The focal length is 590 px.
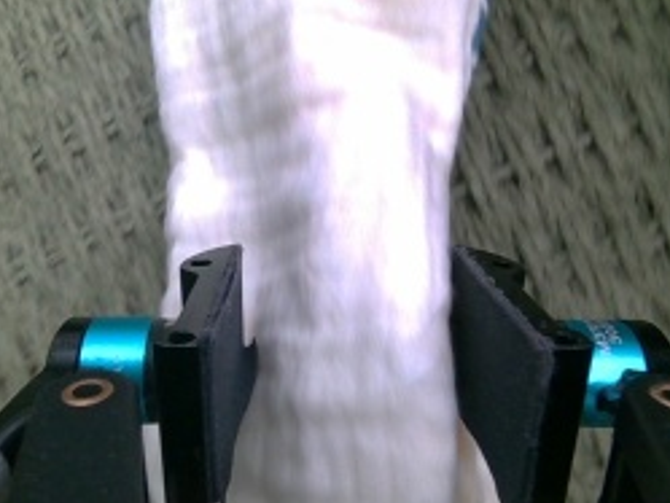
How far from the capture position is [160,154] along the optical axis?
0.14 m

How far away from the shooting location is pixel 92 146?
144mm

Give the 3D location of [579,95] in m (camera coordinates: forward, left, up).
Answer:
(0.136, -0.055, 0.035)

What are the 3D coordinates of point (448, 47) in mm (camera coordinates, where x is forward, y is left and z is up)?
(105, -20, 36)

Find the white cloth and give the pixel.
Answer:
(321, 186)

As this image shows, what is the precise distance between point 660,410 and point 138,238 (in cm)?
11.5

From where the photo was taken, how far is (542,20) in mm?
138

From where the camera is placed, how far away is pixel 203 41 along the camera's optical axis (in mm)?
115

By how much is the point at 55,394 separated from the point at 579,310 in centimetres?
11.1

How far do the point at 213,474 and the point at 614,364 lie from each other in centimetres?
5.5

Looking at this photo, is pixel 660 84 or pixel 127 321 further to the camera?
pixel 660 84

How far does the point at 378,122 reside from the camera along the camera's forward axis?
0.10 m

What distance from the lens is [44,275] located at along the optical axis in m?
0.14

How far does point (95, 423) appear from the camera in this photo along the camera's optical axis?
6.2 cm

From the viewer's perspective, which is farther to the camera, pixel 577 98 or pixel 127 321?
pixel 577 98

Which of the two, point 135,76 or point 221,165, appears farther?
point 135,76

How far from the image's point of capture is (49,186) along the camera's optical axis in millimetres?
145

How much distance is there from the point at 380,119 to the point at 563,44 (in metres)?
0.06
